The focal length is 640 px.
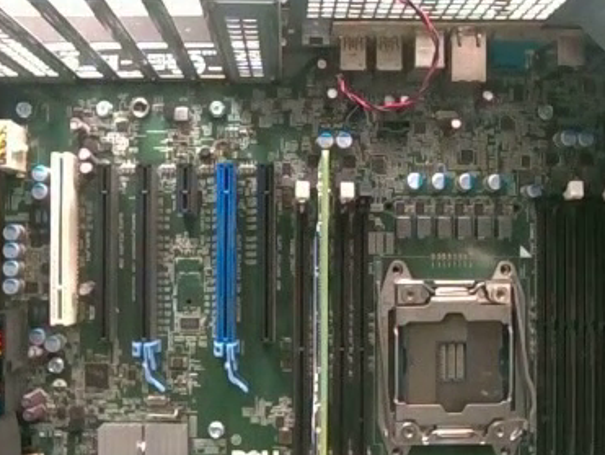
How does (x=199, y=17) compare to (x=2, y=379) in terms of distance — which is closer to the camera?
(x=199, y=17)

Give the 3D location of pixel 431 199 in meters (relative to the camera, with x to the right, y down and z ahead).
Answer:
(0.066, -0.014, 0.333)

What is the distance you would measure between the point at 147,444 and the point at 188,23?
0.201 metres

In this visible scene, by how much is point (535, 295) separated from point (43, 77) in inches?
10.78

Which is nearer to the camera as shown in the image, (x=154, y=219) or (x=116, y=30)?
(x=116, y=30)

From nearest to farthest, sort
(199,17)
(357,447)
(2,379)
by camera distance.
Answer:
(199,17) < (2,379) < (357,447)

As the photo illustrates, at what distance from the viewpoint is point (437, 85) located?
13.18 inches

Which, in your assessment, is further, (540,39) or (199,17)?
(540,39)

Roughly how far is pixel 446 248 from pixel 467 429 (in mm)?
93

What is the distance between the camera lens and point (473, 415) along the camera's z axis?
32.4cm

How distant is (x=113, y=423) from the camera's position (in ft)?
1.058

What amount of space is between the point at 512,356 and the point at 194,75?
0.700ft

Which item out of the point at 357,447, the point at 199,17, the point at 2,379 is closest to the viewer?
the point at 199,17

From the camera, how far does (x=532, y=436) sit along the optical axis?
32.8 centimetres

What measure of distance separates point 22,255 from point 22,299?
0.075 feet

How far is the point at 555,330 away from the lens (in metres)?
0.331

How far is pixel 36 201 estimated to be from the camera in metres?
0.326

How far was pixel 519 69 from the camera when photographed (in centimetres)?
33.7

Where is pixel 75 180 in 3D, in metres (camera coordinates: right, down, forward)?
(-0.115, -0.024, 0.324)

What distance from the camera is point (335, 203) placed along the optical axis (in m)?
0.328

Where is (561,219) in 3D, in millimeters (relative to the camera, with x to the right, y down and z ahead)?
(133, -4, 333)

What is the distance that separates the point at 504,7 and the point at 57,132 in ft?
0.739

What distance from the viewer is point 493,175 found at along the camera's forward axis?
0.331 metres
